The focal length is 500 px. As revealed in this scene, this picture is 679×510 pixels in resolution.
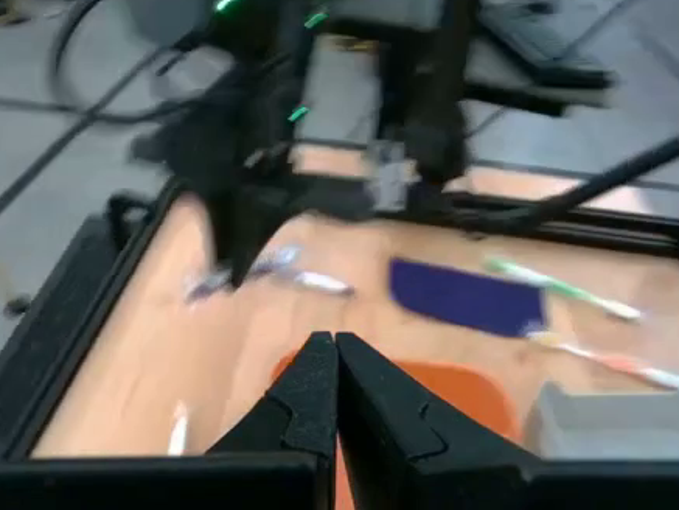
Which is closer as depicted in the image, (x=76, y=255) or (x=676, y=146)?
(x=676, y=146)

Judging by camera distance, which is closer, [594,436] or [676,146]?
[594,436]

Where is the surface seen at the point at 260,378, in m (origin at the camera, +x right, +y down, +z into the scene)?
(-0.083, 0.128, 0.513)

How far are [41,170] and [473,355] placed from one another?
91.10 inches

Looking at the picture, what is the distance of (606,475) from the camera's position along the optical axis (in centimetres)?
3.7

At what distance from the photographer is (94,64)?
10.542 ft

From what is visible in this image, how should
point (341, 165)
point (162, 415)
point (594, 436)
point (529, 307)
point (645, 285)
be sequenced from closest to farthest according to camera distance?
1. point (162, 415)
2. point (594, 436)
3. point (529, 307)
4. point (645, 285)
5. point (341, 165)

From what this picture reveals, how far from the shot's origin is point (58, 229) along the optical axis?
1922 millimetres

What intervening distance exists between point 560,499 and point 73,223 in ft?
7.320

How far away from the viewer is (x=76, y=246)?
100.6 cm

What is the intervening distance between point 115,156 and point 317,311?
85.60 inches

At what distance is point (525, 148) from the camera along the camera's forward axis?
2.871 meters

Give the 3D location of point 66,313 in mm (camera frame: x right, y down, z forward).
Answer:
(-502, 107, 869)

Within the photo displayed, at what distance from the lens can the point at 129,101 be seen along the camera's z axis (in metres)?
2.874

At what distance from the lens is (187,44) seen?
271 millimetres

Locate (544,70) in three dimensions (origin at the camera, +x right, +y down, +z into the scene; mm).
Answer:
(387, -352, 1009)

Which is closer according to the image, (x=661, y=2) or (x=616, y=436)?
(x=616, y=436)

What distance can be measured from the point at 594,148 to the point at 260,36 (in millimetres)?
3065

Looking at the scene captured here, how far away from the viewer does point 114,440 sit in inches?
17.25

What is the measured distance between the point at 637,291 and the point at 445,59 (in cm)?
38.9

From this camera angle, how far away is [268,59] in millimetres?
301

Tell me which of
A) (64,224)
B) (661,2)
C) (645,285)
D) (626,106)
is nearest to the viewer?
(645,285)

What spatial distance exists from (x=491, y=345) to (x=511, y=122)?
2.785m
